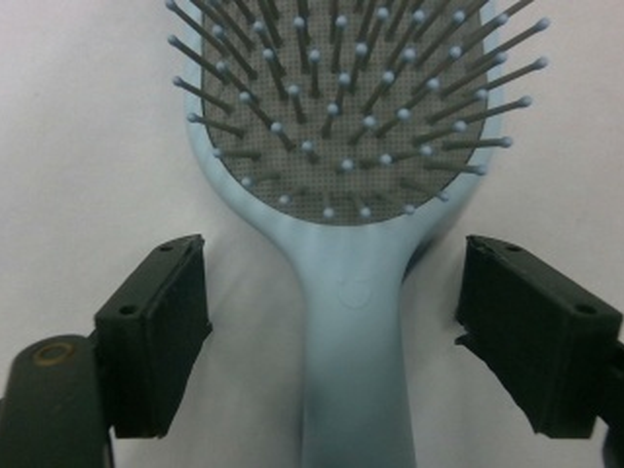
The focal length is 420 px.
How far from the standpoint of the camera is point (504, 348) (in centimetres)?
7.9

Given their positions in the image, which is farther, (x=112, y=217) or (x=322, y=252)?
(x=112, y=217)

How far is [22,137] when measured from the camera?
113mm

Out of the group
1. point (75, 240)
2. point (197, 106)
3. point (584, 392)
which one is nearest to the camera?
point (584, 392)

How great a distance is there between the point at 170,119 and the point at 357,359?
79 mm

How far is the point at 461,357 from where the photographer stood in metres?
0.109

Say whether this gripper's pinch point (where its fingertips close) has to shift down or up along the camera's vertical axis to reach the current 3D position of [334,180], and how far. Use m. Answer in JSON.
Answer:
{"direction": "up", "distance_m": 0.018}

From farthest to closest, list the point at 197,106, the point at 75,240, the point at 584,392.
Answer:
1. the point at 75,240
2. the point at 197,106
3. the point at 584,392

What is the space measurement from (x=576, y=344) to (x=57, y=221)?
0.119 metres

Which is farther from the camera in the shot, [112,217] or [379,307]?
[112,217]

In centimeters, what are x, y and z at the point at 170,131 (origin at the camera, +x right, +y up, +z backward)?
(-3.8, 2.8, -11.3)

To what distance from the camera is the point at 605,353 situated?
0.064 m

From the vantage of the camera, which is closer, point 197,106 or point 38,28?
point 197,106

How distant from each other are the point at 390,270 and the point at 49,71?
4.21 inches

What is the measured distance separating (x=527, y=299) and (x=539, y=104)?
66mm

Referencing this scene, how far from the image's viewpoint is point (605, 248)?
0.364ft

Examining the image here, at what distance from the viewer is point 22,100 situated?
11.4 centimetres

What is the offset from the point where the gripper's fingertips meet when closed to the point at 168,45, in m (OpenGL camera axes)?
(-0.046, 0.059, -0.001)

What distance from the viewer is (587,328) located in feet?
0.209

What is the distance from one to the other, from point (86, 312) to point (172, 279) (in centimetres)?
5.3

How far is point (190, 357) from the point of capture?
3.04 inches

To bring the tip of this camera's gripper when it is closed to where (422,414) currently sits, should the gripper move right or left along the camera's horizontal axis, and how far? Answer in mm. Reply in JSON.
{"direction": "right", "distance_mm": 21}

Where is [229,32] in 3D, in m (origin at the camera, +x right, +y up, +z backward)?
(-0.017, 0.041, -0.086)

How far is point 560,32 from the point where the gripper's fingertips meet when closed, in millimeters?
87

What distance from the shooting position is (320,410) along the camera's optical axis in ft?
0.266

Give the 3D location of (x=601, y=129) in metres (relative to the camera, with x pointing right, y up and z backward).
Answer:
(0.077, 0.028, -0.114)
